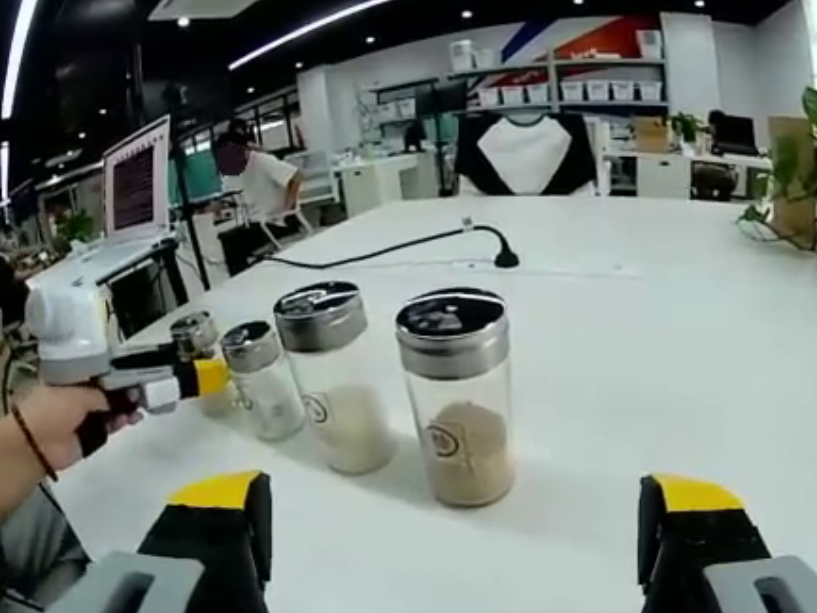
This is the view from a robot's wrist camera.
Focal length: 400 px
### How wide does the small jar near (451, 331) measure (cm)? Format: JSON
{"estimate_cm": 4.7}

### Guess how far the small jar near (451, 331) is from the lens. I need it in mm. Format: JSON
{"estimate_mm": 170}

